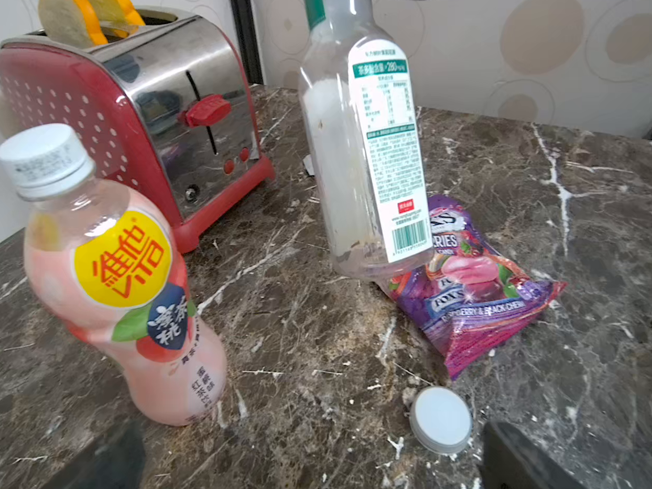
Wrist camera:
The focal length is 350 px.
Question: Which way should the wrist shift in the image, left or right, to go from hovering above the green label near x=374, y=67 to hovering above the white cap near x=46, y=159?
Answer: left

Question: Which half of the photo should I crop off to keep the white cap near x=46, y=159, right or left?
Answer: right

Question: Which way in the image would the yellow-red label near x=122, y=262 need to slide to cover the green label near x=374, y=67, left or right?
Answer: right

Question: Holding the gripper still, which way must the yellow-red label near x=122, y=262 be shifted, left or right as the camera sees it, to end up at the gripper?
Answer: right

